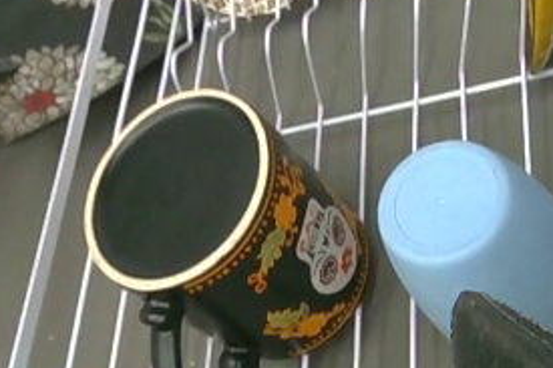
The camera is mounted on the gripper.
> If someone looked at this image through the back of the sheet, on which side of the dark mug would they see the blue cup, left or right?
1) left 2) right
1) left
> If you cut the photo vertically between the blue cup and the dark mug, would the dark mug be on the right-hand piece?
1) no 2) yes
1) no
